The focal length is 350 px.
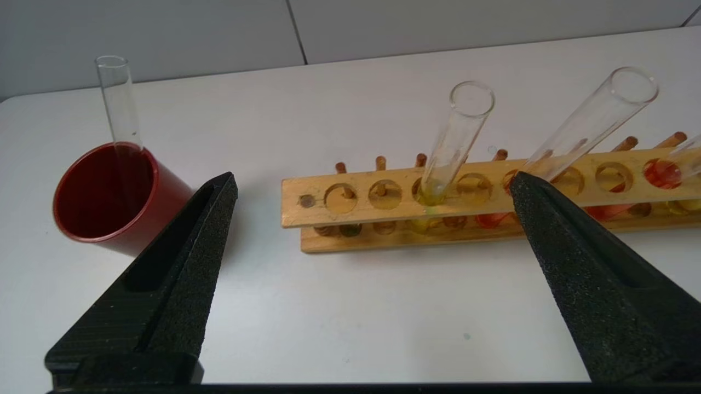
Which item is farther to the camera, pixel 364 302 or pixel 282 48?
pixel 282 48

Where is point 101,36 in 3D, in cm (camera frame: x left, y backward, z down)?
(25.1, -35.7, -16.1)

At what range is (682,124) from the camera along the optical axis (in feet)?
1.086

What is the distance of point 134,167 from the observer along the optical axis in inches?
10.57

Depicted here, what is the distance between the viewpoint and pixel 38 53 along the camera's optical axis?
376mm

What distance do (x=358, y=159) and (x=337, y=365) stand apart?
0.611ft

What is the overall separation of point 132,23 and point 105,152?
15.0 cm

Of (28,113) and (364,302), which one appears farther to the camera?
(28,113)

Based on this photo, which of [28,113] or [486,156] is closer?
[486,156]

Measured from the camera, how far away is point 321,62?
1.323ft

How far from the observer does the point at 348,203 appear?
0.801ft

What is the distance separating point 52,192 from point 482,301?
0.445m

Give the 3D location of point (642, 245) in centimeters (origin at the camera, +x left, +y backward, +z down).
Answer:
(-24.9, -29.4, 4.4)

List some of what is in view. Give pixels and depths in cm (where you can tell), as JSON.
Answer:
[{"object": "long wooden rack", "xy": [384, 219], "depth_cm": 23.7}, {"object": "orange-red tube", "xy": [588, 123], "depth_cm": 16.0}, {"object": "empty clear glass tube", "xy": [118, 101]}, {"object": "dark-red opaque cup", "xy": [103, 193], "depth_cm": 29.9}]

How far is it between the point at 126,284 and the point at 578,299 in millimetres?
106

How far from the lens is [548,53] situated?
0.377m

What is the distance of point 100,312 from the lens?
0.070 meters

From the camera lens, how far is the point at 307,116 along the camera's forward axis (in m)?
0.378
